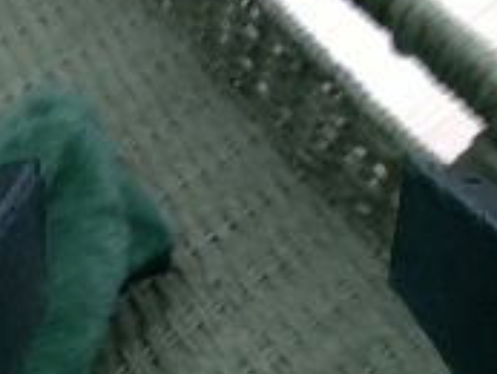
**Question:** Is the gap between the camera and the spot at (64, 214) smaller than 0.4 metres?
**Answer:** yes

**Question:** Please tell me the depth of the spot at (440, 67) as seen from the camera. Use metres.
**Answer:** 0.151

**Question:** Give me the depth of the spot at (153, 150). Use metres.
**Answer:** 0.251

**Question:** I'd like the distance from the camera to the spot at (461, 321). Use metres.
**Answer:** 0.089

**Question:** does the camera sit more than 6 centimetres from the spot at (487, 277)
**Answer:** yes

